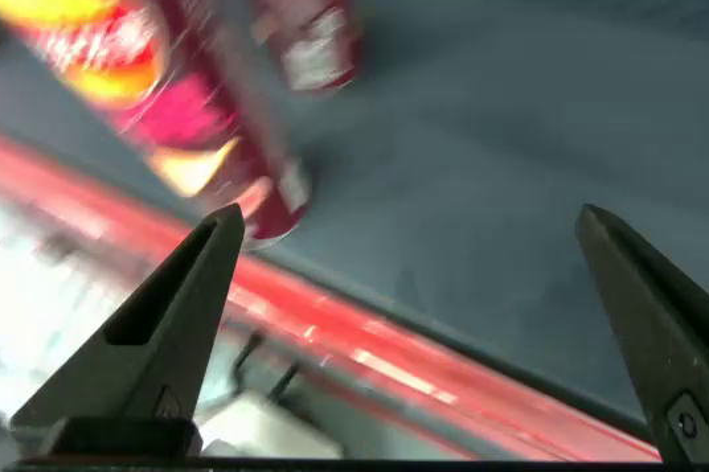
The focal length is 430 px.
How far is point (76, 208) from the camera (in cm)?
33.2
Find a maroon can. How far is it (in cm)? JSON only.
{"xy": [310, 31], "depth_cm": 28.5}
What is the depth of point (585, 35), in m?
0.333
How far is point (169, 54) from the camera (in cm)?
14.7
